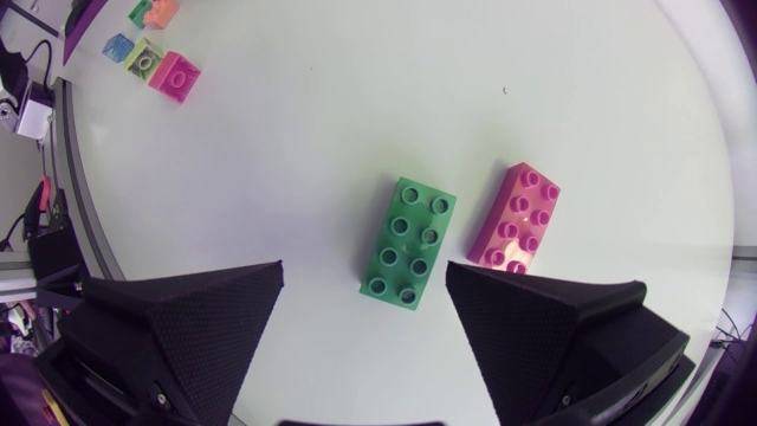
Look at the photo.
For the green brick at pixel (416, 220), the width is 3.1 cm.
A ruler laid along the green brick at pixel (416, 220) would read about 6.2 cm.
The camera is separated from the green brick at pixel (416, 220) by 13.4 cm.
